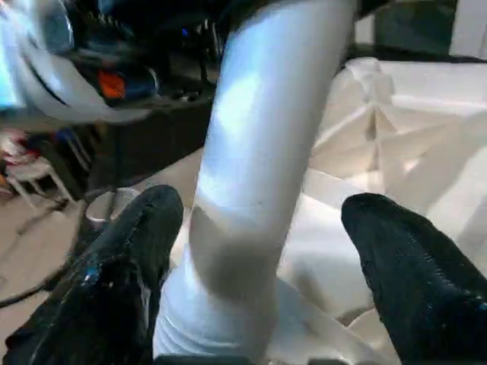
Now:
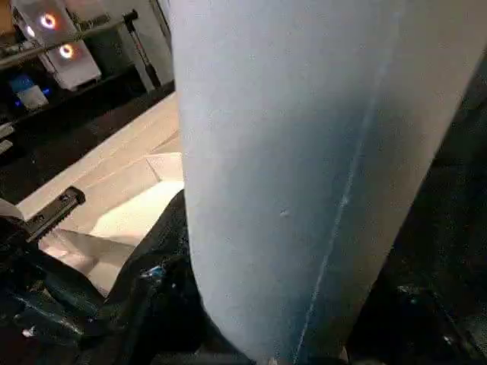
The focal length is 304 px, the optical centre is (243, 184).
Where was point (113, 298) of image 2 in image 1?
on the gripper
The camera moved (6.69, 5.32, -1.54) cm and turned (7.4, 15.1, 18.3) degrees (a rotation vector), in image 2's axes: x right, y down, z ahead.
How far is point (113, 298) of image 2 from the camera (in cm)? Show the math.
Same point in image 1: it moves with the camera, so can't triangulate
Depth by eye ≈ 6.5 cm
